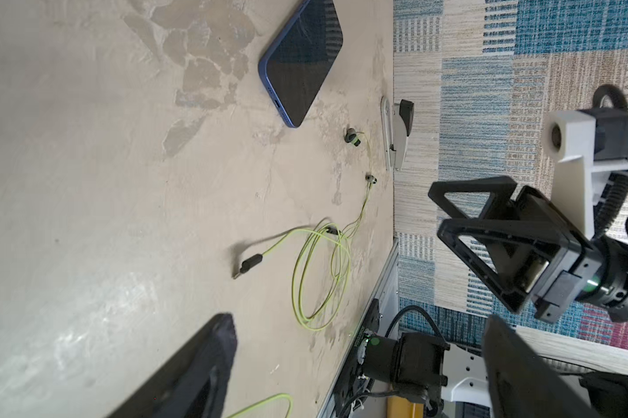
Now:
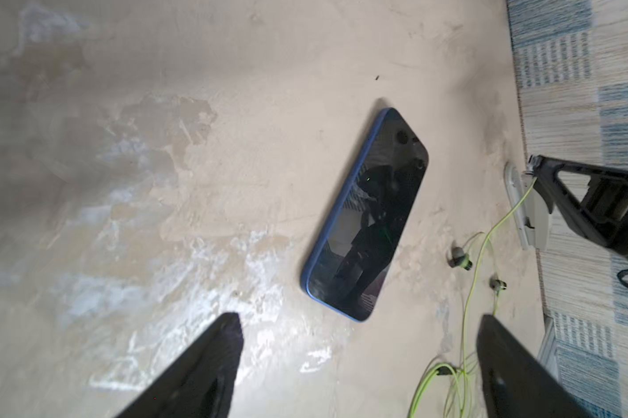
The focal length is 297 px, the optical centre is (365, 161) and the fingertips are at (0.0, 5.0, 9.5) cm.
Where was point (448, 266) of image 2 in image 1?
[344, 140]
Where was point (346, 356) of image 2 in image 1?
[279, 150]
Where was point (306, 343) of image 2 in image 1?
[257, 118]
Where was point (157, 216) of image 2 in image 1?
out of view
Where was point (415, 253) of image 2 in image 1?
[326, 111]
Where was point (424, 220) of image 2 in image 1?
[333, 92]
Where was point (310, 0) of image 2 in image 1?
out of view
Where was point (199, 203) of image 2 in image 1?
out of view
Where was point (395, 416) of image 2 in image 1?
[303, 225]
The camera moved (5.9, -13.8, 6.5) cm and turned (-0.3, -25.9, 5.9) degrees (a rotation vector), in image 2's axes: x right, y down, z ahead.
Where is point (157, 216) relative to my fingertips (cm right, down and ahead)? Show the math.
Same point in image 1: out of view, so can't triangulate
Estimated depth ≈ 13.1 cm
Right of the camera ≈ -9.2 cm
Down from the camera ≈ 2.2 cm
Offset = (right, down, depth) − fingertips = (-9.2, 2.2, 13.1) − (0.0, 5.0, 9.5) = (-9.2, -2.8, 3.6) cm
Would the fingertips close on that exact spot? no
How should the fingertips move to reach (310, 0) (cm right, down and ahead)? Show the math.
Same point in image 1: out of view, so can't triangulate
Estimated depth ≈ 19.0 cm
Right of the camera ≈ -3.5 cm
Down from the camera ≈ -9.7 cm
Offset = (right, down, depth) − fingertips = (-3.5, -9.7, 19.0) − (0.0, 5.0, 9.5) = (-3.5, -14.7, 9.5) cm
Would the fingertips close on that exact spot? no
